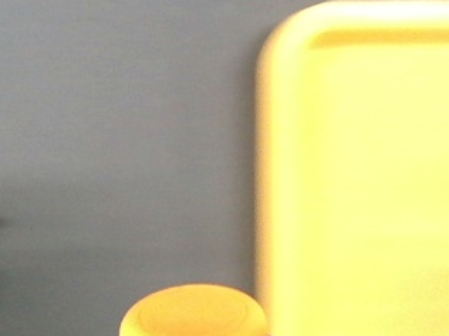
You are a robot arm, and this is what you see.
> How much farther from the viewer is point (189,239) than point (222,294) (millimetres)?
202
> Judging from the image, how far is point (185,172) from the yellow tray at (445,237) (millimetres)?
178
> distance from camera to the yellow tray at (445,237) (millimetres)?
365
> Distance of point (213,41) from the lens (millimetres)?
332
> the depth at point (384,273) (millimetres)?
368
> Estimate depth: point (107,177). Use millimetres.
348
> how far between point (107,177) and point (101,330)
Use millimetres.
108
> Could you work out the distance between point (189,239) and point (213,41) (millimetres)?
126
